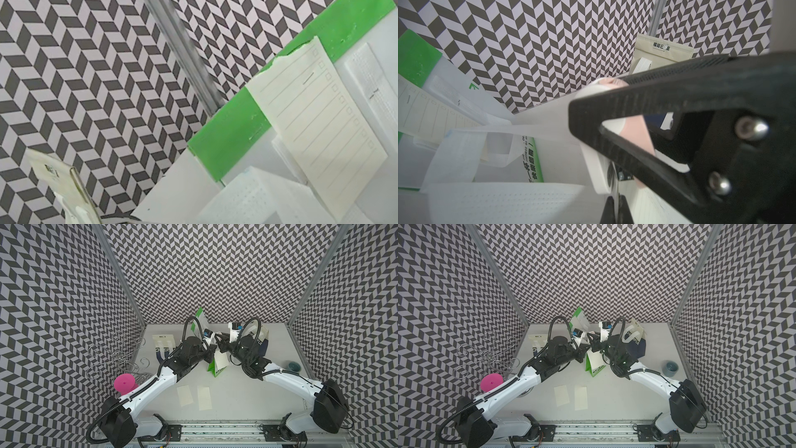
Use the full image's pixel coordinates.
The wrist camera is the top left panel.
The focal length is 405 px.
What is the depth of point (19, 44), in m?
0.596
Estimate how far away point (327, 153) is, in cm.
30.0
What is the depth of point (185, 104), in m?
0.819
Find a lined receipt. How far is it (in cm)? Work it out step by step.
Position in the image: (321, 130)
Edge pixels: (279, 58), (361, 193)
Size in the image = sqrt((361 - 279)^2 + (193 - 58)^2) = 158 px
Physical size ≈ 11.3 cm
Depth = focal length * physical size / size in the image = 405 * 11.3 / 158 = 29.0 cm
